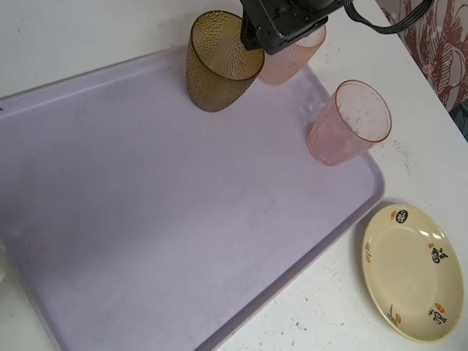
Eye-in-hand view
**Would a sleeve tailored to the cream plate at x=411, y=270 be too loose on the tray at x=160, y=210?**
No.

**Is the arm more likely to bump nearby things while moving the tray at x=160, y=210 than while moving the cream plate at x=411, y=270?**
Yes.

**After a left-right mirror of this image, would the part of the tray at x=160, y=210 sit in the right or left half?**
Right.

